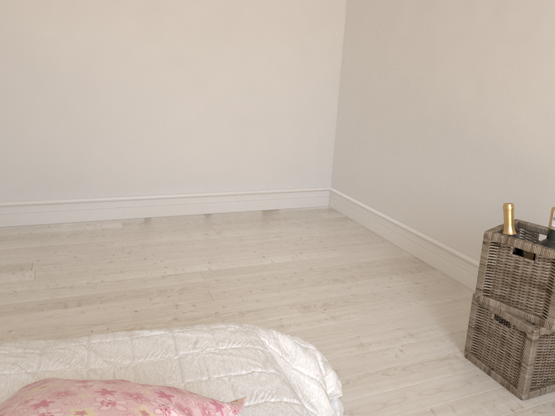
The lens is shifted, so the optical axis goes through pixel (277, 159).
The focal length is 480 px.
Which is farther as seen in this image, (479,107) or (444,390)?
(479,107)

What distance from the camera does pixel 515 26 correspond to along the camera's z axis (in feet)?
7.31

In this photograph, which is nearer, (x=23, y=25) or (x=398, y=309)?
(x=398, y=309)

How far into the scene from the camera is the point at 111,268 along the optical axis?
8.09ft

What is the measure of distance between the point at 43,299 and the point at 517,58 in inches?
95.1

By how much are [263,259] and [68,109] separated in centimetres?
153

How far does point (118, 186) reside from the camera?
320 centimetres

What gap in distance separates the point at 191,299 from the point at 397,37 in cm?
201

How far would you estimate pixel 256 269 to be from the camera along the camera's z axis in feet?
8.42

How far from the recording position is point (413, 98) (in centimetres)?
290

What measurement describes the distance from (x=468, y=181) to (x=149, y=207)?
2049 millimetres

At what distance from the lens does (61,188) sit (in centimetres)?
306

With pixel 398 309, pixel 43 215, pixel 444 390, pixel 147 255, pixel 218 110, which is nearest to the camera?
pixel 444 390

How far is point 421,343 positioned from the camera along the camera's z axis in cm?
196

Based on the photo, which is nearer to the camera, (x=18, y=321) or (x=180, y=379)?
(x=180, y=379)

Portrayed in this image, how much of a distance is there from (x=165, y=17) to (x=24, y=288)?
181cm

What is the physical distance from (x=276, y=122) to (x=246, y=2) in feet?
2.83

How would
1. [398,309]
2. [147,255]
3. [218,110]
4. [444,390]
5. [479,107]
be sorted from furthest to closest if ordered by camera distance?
1. [218,110]
2. [147,255]
3. [479,107]
4. [398,309]
5. [444,390]

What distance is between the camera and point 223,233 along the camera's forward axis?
3090 millimetres

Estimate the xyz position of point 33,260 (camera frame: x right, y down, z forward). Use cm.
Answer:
(-128, 53, 251)

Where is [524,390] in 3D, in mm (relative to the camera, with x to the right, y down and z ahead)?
(844, 788, 1631)

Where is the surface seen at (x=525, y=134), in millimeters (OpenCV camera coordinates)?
(1135, -118, 2189)

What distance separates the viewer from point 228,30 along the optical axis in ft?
10.7
